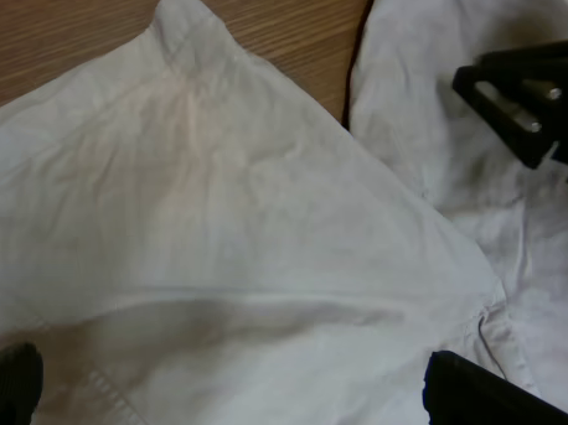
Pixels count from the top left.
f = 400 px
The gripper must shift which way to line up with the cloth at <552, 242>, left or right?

Right

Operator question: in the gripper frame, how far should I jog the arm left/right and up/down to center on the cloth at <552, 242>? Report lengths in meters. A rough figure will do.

0.27 metres to the right, then 0.09 metres down

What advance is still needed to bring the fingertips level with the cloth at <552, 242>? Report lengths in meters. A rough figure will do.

0.23 metres

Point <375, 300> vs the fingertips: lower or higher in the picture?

Higher

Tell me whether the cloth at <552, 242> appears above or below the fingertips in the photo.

Above

